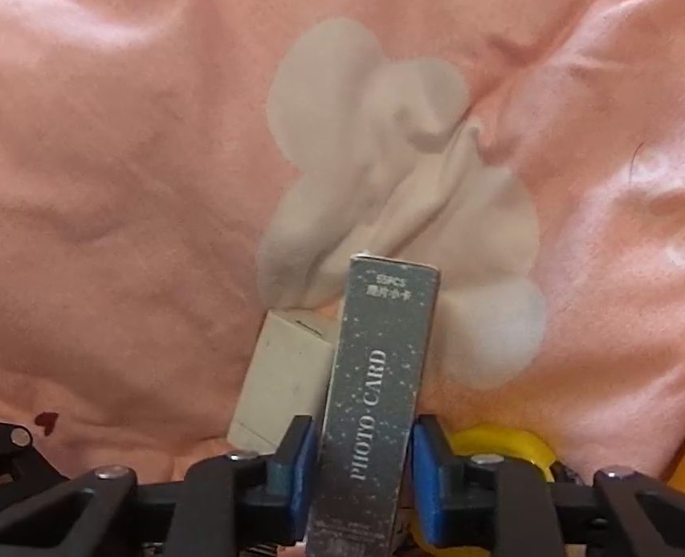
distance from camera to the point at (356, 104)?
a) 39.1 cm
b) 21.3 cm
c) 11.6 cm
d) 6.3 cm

b)

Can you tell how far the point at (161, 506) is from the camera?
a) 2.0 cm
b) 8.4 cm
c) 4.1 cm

b)

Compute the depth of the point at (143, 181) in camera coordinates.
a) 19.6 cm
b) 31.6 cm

a)

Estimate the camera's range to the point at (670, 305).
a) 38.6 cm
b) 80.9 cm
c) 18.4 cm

c)

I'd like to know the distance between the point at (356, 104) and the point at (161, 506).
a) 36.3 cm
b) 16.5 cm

b)

